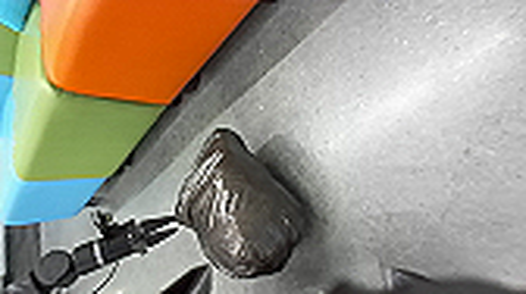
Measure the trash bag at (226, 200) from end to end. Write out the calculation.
Physical size ≈ 28.1 cm
Edges: (195, 166), (283, 264)
Size in pixels = √((283 − 195)² + (264 − 166)²) = 132 px
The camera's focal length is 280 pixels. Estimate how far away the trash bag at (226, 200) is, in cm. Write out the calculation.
Distance = focal length × physical size / size in pixels = 280 × 28.1 / 132 = 59.6 cm
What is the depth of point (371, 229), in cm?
59.2
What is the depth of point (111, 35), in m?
0.65
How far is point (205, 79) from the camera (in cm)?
100.4
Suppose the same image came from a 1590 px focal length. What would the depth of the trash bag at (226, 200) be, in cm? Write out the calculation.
Distance = focal length × physical size / size in pixels = 1590 × 28.1 / 132 = 338.5 cm
